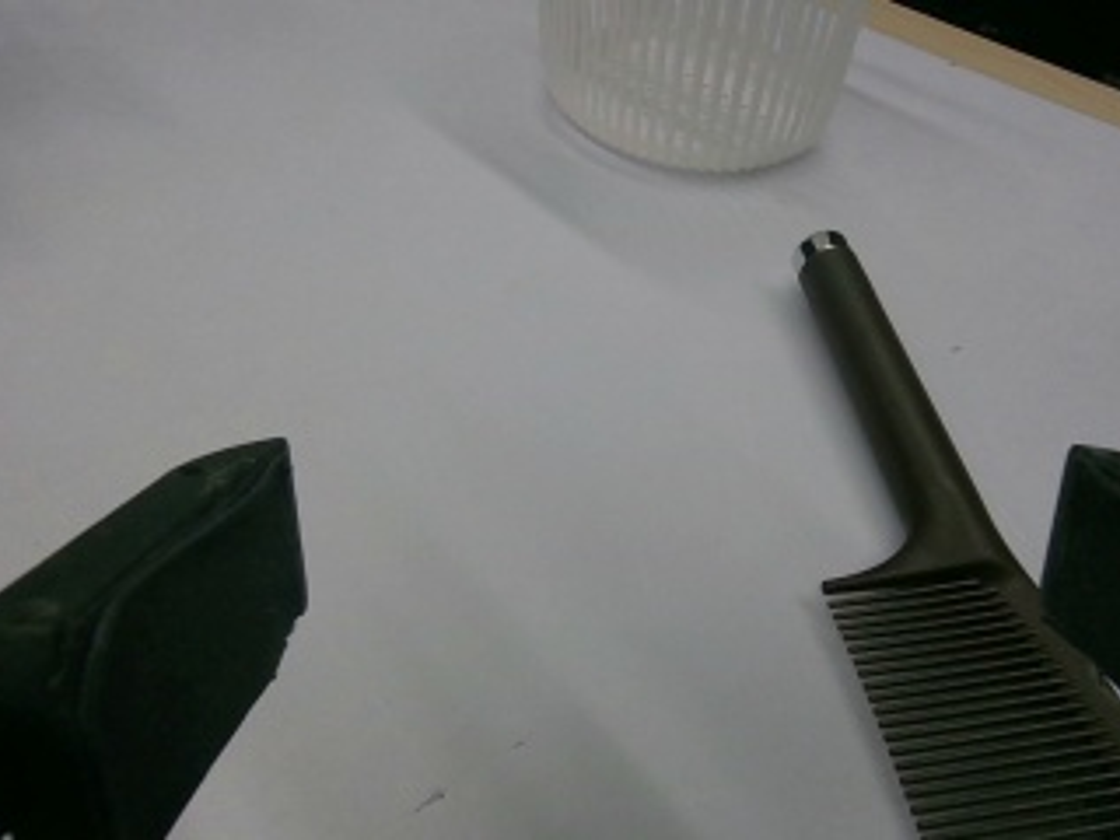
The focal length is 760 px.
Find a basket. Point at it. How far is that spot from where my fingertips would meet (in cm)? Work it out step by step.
Where the fingertips would meet: at (664, 463), depth ≈ 11.2 cm
Basket: at (705, 68), depth ≈ 25.8 cm
Forward = object depth − fingertip depth = 25.8 − 11.2 = 14.6 cm
Right of the fingertips ≈ 2.6 cm
Down from the fingertips ≈ -12.6 cm
Distance = √(forward² + right² + down²) = √(14.6² + 2.6² + (-12.6)²) = 19.5 cm
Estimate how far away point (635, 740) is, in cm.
15.3
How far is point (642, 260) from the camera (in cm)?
25.8
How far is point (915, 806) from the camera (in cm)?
14.5
